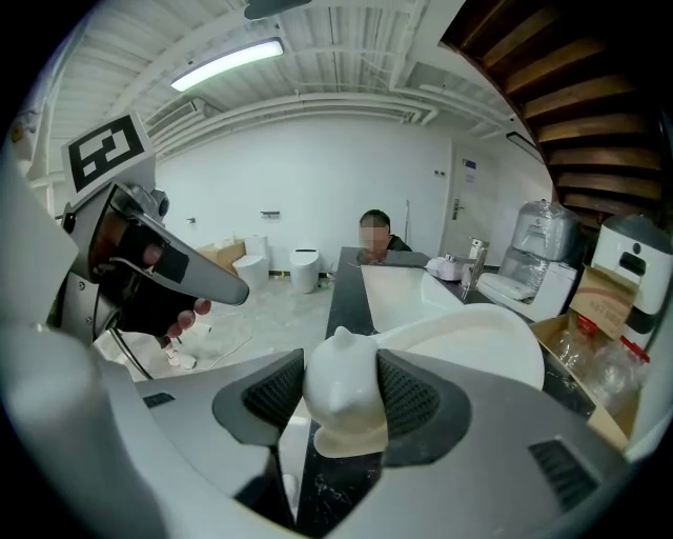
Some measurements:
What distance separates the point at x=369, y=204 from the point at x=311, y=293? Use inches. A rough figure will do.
59 in
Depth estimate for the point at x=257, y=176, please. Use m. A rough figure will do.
2.05 m
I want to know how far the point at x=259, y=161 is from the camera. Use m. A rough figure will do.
1.97 m
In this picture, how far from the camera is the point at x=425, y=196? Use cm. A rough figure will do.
208 cm
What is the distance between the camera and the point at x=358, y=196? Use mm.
2133 mm
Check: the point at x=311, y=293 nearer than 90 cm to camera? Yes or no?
no
